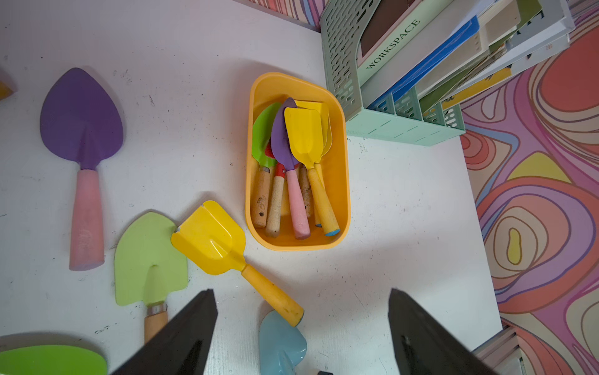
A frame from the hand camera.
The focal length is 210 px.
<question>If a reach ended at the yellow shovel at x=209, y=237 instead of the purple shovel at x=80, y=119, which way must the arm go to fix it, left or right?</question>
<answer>left</answer>
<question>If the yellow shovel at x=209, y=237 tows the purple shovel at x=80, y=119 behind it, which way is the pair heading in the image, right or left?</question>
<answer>right</answer>
